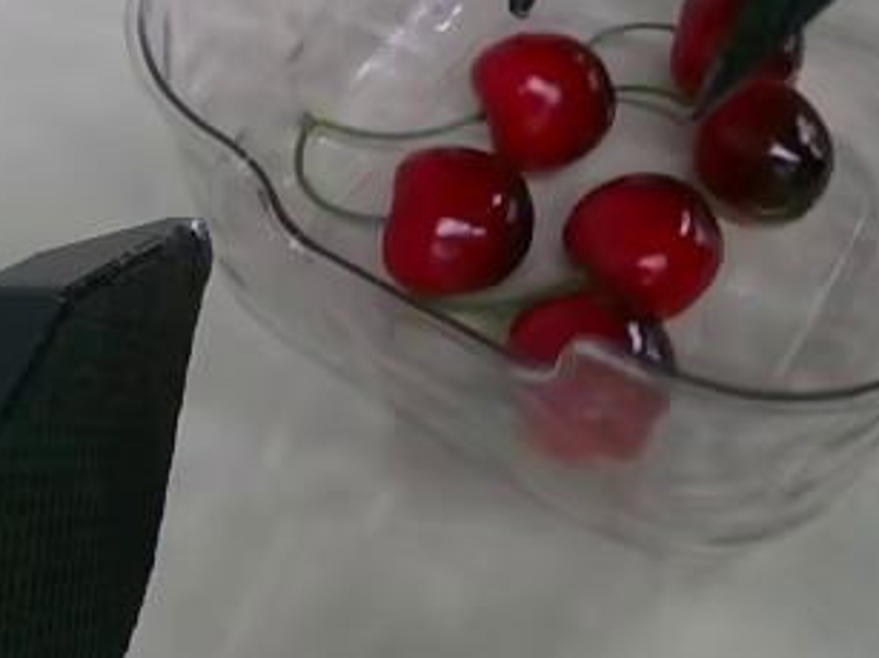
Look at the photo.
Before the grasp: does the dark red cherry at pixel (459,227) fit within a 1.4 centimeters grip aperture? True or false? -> false
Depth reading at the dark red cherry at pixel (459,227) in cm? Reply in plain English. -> The depth is 23.4 centimeters.
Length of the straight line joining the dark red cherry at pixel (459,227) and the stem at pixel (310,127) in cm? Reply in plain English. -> I get 5.0 centimeters.
